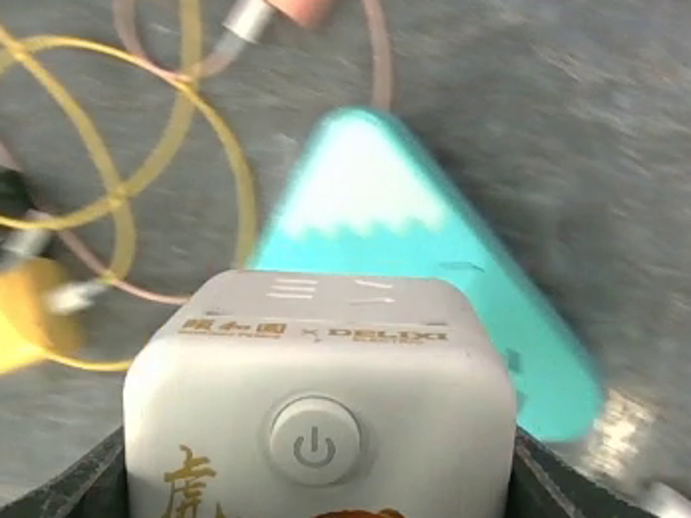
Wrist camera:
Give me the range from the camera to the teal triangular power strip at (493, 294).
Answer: 25.7 cm.
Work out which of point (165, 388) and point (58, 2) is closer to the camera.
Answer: Point (165, 388).
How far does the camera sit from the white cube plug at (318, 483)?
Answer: 10.6 cm.
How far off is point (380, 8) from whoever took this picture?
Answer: 31.4 cm.
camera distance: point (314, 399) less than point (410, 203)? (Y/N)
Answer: Y.
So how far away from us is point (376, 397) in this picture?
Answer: 10.6 cm.
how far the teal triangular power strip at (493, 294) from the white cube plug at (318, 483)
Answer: 16.1 cm.
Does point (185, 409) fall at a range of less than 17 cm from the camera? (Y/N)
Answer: Y.
